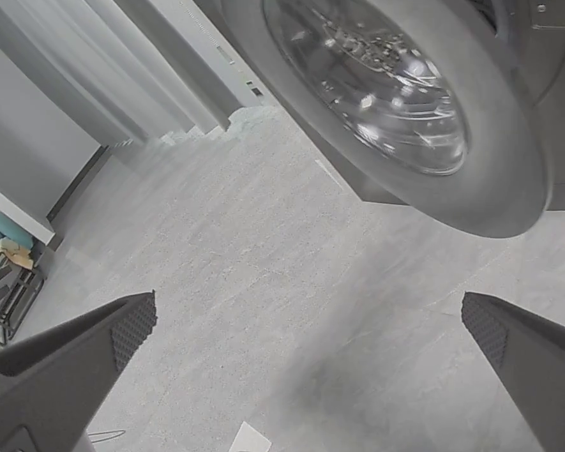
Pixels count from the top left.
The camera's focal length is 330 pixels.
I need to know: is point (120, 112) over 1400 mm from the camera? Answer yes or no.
Yes
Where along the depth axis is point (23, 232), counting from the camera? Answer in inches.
Roughly 98.4 in.
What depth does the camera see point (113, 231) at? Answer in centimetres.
About 197.9 cm.
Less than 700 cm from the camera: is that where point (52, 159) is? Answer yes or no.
Yes
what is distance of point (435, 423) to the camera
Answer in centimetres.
51.9 cm.
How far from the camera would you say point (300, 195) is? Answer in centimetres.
It's 106.1 cm away.
